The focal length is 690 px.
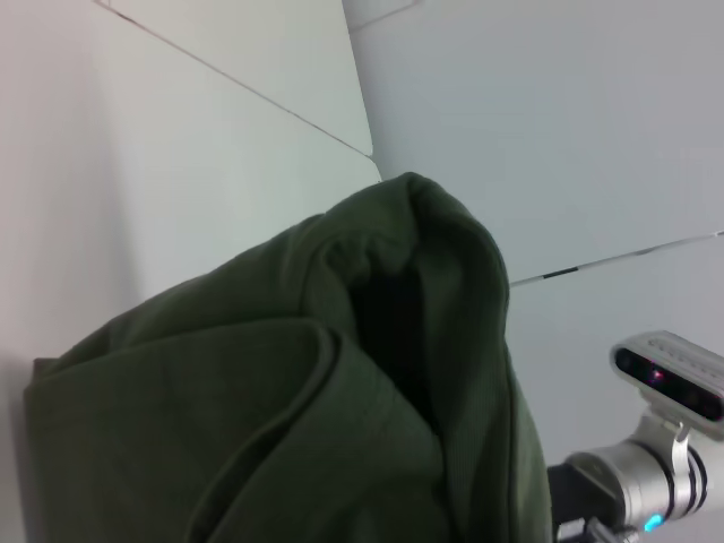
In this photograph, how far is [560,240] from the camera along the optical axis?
2.564 ft

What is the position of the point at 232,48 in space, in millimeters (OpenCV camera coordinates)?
(-102, -191, 582)

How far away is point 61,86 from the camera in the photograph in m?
0.379

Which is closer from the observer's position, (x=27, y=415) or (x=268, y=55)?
(x=27, y=415)

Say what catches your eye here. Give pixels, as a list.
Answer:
- shirt [284,396]

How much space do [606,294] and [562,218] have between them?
0.097 meters

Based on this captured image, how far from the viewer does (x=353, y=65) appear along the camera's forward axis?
0.885 meters

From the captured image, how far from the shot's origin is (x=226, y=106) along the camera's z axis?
54.6cm

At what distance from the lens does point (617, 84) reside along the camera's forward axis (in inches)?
29.86

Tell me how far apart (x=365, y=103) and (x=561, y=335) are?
1.250 feet

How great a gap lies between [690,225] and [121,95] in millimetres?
581

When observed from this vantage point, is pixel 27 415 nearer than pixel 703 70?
Yes

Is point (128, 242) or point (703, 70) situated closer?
point (128, 242)

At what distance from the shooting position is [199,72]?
0.522 m

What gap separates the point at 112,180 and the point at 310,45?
418 millimetres

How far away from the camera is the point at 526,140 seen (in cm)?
79.9

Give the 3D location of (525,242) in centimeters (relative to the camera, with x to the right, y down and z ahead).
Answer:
(19.8, -3.8, 79.9)

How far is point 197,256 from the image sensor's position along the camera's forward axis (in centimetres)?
45.5
